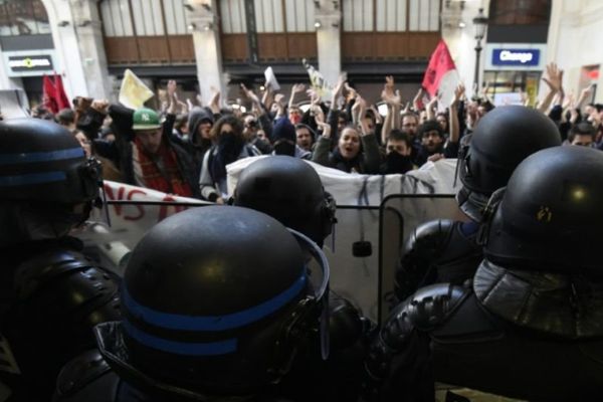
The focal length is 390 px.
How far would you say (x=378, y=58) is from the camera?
14.8m

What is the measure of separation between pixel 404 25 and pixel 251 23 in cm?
566

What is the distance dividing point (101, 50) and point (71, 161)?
16.4 metres

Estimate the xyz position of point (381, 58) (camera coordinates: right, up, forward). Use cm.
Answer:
(305, 543, 1474)

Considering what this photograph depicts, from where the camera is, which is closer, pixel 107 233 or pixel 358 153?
pixel 107 233

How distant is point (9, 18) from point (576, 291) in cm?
2044

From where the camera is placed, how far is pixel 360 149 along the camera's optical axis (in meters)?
3.32

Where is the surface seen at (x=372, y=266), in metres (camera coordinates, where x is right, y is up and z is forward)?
(0.43, -0.40, 2.37)

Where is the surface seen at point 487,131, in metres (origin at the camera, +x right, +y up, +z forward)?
(0.82, 0.31, 1.69)

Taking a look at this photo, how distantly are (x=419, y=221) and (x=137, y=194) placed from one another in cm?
175

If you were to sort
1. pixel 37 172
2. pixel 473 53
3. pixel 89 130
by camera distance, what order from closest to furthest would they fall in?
1. pixel 37 172
2. pixel 89 130
3. pixel 473 53

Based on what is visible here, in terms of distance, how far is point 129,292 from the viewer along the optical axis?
736 mm

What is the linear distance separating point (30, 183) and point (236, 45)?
49.5ft

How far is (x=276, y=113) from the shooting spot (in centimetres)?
728

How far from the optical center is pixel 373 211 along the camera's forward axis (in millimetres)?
2244

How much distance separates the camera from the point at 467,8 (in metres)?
13.2

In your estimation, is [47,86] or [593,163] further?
[47,86]

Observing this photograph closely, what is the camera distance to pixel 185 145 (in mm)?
3672

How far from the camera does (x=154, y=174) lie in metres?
3.27

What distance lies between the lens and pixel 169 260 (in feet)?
2.30

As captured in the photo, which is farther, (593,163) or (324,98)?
(324,98)

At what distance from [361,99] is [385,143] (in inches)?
20.3

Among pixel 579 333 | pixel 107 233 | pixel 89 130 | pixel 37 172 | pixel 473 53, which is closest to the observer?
pixel 579 333
